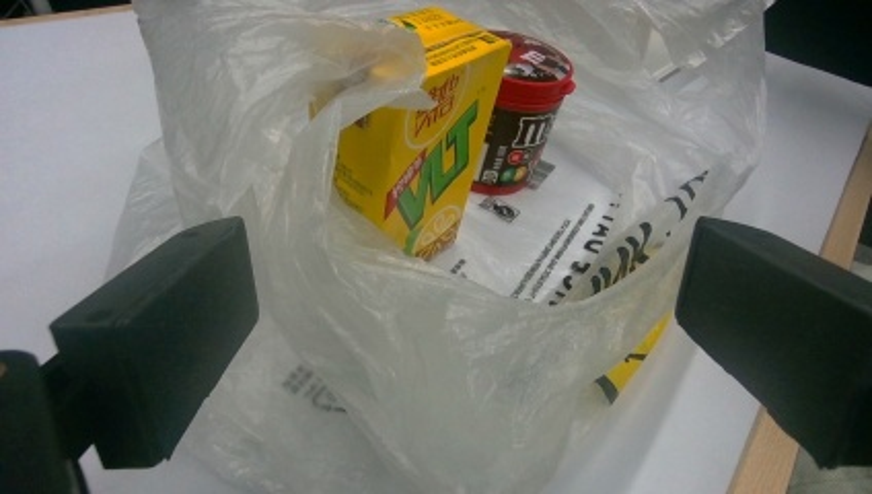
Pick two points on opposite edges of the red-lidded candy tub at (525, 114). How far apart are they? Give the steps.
Actual span ≈ 8.5 cm
Opposite edges: (518, 189), (535, 40)
Span in the image = √((535 - 518)² + (189 - 40)²) = 150 px
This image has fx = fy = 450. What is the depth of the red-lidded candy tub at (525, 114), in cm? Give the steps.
Distance = focal length × actual span / span in the image = 450 × 8.5 / 150 = 25.5 cm
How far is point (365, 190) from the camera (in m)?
0.162
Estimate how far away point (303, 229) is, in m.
0.094
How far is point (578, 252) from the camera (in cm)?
25.3
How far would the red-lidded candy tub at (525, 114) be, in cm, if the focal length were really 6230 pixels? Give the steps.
Distance = focal length × actual span / span in the image = 6230 × 8.5 / 150 = 353.0 cm
